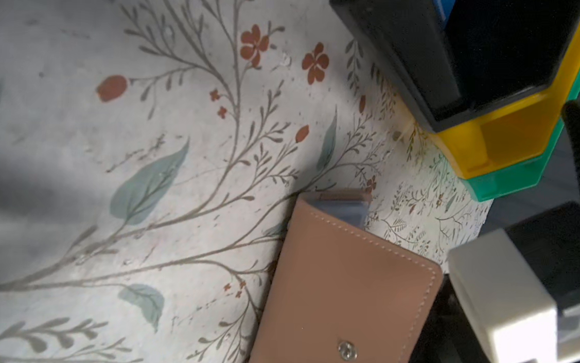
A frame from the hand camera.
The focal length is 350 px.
point [69, 357] camera depth ... 117 millimeters
foreground pick, point [34, 117] vs point [228, 186] ... point [34, 117]
farther from camera (point [459, 289] vs point [280, 318]) ... point [280, 318]
line length point [167, 211] to point [227, 340] ... 82 millimeters
